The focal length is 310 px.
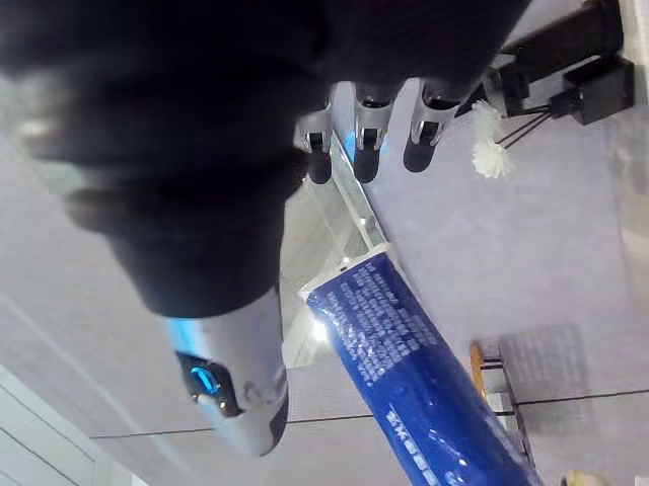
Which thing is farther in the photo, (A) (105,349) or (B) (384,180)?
(A) (105,349)

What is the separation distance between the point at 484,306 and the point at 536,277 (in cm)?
9.4

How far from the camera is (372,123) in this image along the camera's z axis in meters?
0.153

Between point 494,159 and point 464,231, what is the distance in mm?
116

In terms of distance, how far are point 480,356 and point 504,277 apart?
0.172 metres

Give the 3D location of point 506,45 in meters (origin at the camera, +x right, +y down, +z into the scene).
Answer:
(0.227, -0.250, 0.361)

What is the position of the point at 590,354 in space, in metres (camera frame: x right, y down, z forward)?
(0.483, 0.177, 0.532)

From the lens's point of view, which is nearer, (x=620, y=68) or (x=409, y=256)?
(x=620, y=68)

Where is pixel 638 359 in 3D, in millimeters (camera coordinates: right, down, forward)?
(555, 181, 513)

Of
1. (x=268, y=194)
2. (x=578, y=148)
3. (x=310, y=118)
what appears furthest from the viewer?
(x=578, y=148)

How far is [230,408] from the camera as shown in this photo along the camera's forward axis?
0.079 m

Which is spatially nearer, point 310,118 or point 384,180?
point 310,118

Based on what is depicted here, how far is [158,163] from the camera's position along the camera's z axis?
4.7 centimetres

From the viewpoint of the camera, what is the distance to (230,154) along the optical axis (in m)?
0.052

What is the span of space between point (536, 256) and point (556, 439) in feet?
1.480

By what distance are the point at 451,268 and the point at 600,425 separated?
464 mm

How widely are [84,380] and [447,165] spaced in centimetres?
121.5

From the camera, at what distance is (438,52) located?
0.219 ft

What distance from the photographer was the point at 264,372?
85 millimetres

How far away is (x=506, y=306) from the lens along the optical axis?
1.753 feet

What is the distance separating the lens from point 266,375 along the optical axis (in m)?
0.086

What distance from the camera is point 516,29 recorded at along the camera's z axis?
0.353m

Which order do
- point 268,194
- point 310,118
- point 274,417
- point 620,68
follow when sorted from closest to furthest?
point 268,194 < point 274,417 < point 310,118 < point 620,68
